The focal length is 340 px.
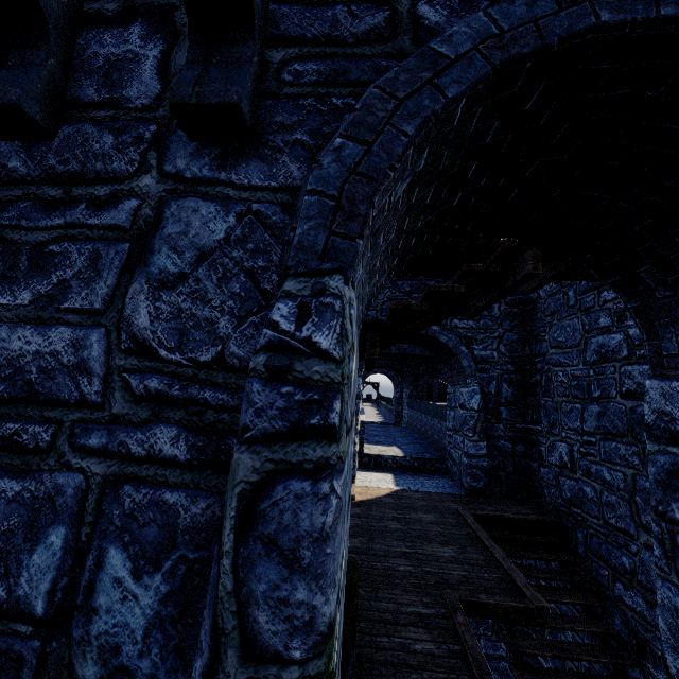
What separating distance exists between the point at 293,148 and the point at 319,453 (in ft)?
4.45

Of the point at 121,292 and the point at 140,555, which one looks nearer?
the point at 140,555

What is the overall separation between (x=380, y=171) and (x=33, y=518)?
2.04 m

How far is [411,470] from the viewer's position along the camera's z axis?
10.8 m

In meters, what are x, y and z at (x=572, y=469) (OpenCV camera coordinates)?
(4.76, 2.65, 6.93)

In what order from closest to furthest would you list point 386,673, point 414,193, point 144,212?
point 144,212 → point 414,193 → point 386,673

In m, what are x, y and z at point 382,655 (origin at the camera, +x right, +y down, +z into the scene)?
(0.40, 2.96, 3.19)

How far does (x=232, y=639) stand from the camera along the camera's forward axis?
110cm

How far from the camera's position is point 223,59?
153 centimetres

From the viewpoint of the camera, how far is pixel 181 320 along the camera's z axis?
149 cm

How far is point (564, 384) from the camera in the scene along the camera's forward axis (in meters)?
7.34

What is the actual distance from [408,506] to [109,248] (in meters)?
7.63

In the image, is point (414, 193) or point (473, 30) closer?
point (473, 30)

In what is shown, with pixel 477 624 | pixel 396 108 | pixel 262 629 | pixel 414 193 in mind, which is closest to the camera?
pixel 262 629

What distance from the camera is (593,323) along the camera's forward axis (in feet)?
21.4

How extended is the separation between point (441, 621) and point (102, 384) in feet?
13.9

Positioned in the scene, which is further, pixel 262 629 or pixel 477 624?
pixel 477 624

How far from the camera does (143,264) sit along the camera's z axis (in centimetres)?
154

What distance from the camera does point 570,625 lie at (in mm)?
5328

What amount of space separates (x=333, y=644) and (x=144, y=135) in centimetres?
235

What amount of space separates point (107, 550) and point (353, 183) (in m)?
1.81

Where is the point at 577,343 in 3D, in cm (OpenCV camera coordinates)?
(489, 8, 697)

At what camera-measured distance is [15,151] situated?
1681mm
